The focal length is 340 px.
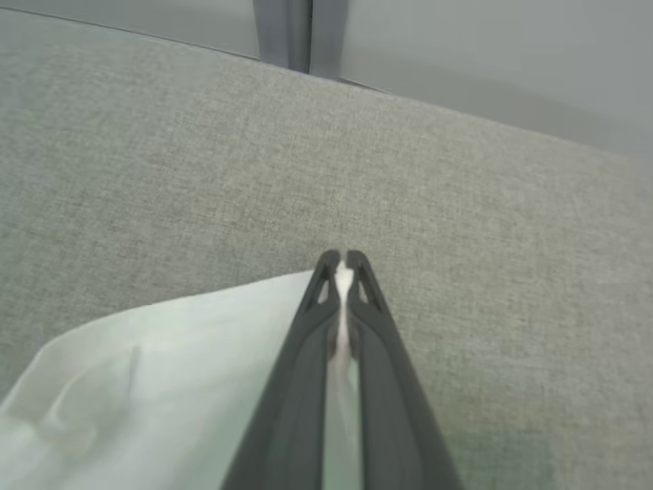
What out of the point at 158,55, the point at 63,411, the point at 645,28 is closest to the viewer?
the point at 63,411

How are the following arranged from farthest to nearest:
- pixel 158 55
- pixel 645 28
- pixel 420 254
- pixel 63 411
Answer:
pixel 645 28
pixel 158 55
pixel 420 254
pixel 63 411

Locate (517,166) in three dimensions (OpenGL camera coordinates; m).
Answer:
(0.090, 0.037, -0.150)

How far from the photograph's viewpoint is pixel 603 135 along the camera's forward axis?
0.428 metres

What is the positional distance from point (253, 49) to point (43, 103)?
36.8 centimetres

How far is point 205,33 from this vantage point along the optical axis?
0.437m

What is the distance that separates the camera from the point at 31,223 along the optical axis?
11.7 cm

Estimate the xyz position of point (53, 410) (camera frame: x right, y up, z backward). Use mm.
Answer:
(-77, -47, -95)

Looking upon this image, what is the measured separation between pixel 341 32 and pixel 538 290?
38.3 cm

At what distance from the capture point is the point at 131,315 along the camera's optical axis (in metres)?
0.108

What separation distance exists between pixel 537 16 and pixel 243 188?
37.3 cm

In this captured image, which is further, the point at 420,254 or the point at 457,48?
the point at 457,48

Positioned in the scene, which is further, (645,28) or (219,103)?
(645,28)

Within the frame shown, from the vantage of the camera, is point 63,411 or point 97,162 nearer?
point 63,411

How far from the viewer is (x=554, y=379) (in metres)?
0.113

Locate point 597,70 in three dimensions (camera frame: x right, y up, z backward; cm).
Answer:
(30.5, 19.7, -34.6)

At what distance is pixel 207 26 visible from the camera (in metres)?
0.426

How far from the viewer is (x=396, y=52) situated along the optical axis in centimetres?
40.4

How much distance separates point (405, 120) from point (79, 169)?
13.4 cm

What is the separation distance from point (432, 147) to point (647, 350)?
120mm

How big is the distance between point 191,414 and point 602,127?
22.00 inches

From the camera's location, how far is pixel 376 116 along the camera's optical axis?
15.2cm

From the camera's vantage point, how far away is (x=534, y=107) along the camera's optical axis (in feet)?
1.383
